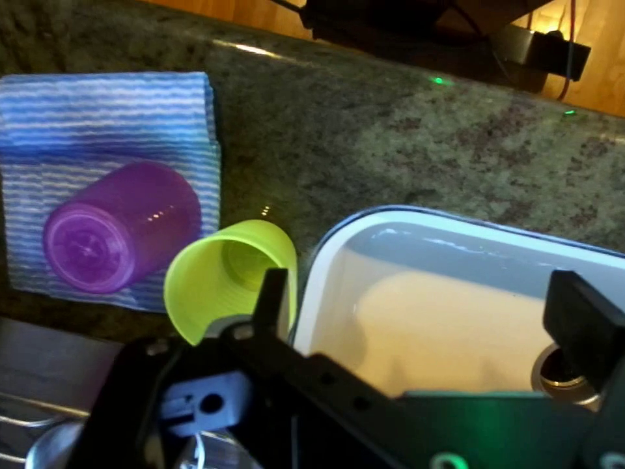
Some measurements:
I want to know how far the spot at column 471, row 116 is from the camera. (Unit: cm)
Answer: 31.7 cm from the camera.
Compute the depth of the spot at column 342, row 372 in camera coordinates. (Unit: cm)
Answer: It's about 9.3 cm away.
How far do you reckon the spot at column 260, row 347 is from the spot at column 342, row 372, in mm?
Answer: 24 mm
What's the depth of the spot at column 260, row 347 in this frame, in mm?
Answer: Roughly 110 mm from the viewpoint.
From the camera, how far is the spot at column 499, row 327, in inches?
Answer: Around 15.6 in.
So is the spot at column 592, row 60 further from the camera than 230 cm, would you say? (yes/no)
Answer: no
